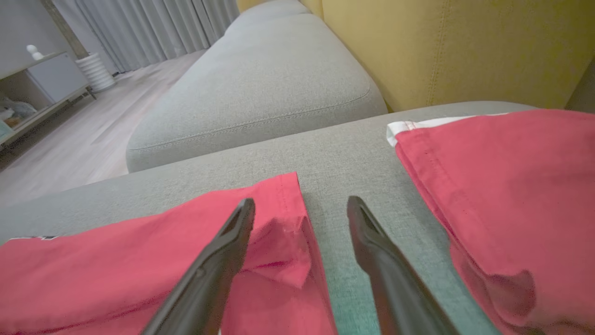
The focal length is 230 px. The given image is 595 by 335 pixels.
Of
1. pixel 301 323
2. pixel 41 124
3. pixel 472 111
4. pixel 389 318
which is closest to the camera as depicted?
pixel 389 318

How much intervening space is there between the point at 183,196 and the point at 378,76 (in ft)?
1.616

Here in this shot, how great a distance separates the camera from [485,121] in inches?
5.98

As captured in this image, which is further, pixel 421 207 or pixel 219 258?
pixel 421 207

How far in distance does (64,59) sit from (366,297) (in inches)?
125.63

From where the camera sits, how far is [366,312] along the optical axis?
119 mm

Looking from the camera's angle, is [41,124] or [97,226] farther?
[41,124]

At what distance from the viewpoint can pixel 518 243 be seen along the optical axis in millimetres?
98

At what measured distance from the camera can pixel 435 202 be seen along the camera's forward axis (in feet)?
0.432

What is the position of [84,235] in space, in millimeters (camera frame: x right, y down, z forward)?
(-179, 41, 187)

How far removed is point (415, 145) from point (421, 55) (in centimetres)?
30.4

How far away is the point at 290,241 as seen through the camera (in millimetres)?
139

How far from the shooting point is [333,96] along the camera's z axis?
0.409 meters

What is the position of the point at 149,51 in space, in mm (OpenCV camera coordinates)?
(-1982, -1802, 2990)

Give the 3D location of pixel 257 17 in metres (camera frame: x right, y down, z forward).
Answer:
(-0.246, -1.033, 1.381)

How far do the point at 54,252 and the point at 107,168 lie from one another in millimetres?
1243

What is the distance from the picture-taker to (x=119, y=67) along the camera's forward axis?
307.4 centimetres

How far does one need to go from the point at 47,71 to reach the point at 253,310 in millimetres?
2957

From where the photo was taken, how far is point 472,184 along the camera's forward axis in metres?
0.125

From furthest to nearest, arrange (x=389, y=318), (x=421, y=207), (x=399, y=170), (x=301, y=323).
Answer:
(x=399, y=170), (x=421, y=207), (x=301, y=323), (x=389, y=318)

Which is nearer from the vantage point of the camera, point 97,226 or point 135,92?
point 97,226

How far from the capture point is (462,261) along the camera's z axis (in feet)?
0.387

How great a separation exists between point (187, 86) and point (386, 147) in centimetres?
53.7
